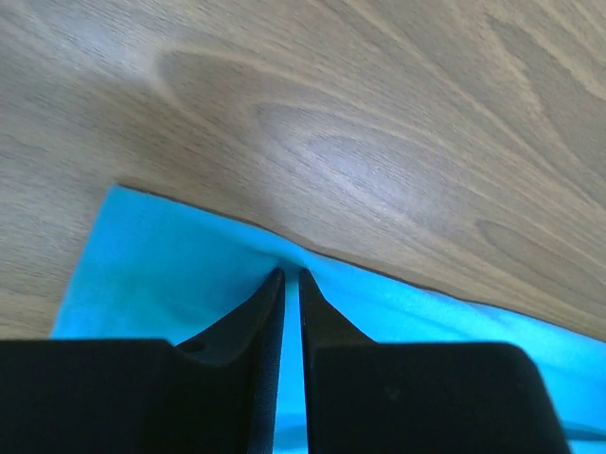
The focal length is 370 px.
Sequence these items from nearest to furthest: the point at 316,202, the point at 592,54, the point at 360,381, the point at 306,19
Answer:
the point at 360,381, the point at 306,19, the point at 316,202, the point at 592,54

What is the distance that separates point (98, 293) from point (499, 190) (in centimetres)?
17.9

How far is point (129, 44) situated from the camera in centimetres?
11.3

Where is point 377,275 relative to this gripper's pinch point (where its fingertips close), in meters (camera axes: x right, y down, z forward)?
(0.039, 0.001, 0.020)

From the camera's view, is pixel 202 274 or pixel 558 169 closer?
pixel 202 274

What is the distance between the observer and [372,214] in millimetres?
159

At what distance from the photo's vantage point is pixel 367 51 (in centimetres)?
13.7

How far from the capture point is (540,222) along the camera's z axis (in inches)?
7.58

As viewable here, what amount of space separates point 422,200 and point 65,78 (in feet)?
0.458

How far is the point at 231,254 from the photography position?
144 millimetres

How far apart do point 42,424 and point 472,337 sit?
0.691 feet

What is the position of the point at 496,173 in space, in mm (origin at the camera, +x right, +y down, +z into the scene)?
(90, -27, 173)

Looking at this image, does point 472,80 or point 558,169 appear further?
point 558,169

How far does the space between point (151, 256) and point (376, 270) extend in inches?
3.74

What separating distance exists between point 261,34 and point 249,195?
0.055m

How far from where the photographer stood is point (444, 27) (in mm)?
143

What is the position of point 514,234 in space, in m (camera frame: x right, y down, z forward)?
(0.108, 0.001, 0.189)

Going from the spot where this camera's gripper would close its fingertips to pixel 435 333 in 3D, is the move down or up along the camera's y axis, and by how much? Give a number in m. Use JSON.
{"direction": "down", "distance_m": 0.035}

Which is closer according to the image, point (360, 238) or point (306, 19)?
point (306, 19)

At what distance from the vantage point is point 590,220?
0.205m

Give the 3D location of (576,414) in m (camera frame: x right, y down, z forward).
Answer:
(0.193, 0.131, 0.261)

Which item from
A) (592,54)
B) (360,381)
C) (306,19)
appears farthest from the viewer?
(592,54)

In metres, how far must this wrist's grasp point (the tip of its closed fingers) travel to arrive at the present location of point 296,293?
0.013

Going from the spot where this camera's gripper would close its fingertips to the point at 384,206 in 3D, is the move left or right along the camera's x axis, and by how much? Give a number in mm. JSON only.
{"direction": "right", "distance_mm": 40}

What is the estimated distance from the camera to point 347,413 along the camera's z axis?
31 millimetres

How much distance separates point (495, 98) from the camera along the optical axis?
16.1 cm

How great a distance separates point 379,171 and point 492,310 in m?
0.110
